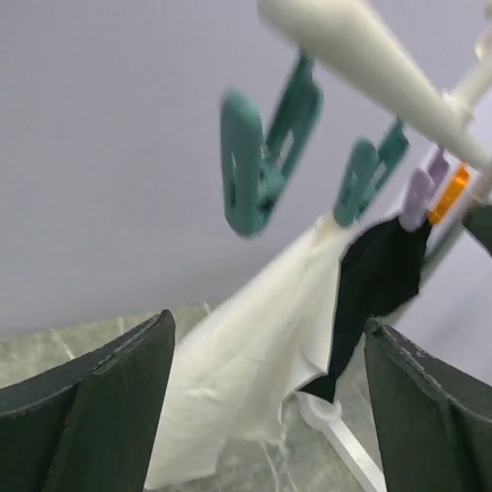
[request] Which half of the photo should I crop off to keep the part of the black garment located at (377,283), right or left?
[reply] left
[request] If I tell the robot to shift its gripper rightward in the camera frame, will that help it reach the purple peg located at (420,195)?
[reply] yes
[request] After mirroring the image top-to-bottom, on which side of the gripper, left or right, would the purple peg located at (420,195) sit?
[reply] right
